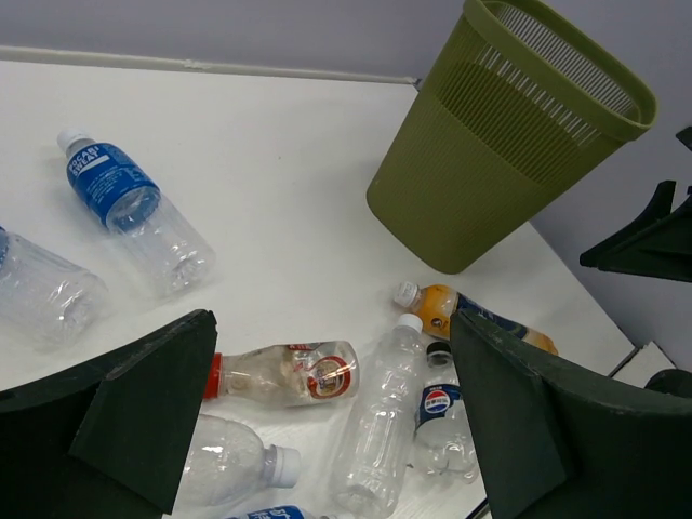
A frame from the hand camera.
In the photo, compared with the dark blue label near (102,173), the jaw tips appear lower.
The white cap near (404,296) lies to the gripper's right.
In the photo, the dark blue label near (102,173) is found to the left of the gripper.
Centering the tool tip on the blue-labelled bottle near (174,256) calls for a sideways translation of 16.4 cm to the left.
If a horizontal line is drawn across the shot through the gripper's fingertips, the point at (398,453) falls below it.
